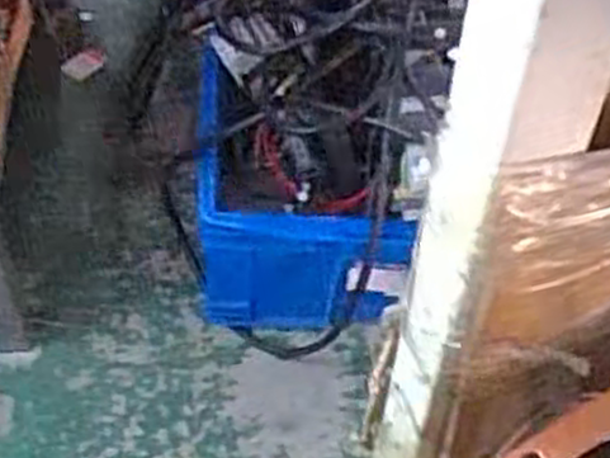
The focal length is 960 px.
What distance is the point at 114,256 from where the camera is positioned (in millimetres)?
1319

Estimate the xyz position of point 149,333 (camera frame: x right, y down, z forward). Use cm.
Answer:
(-20.0, 13.4, 122.8)

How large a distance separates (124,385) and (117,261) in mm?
211

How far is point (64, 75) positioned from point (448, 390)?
1232 millimetres

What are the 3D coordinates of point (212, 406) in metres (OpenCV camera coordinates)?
(-0.112, 0.214, 1.146)

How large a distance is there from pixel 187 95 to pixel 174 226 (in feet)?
0.611

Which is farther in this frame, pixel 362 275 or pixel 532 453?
pixel 362 275

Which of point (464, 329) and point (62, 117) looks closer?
point (464, 329)

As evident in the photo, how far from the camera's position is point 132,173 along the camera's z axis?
4.609 feet

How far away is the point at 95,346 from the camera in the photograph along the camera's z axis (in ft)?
3.965

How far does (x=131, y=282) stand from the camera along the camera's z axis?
4.217ft

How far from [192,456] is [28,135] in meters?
0.604

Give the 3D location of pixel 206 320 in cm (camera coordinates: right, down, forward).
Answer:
(-12.7, 11.7, 122.8)

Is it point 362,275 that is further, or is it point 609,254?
point 362,275

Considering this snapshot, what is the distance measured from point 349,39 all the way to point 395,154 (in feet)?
0.579

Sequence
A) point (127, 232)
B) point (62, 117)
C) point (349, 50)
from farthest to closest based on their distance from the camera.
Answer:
point (62, 117) → point (127, 232) → point (349, 50)

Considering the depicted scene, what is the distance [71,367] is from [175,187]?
0.321m

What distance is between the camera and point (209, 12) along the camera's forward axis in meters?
1.224

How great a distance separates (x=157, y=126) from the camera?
141.0 centimetres

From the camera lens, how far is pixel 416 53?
1101mm

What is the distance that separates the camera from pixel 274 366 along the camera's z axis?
1.182 metres

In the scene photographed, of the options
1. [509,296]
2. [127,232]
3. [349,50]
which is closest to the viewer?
[509,296]

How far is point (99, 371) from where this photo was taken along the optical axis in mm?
1179
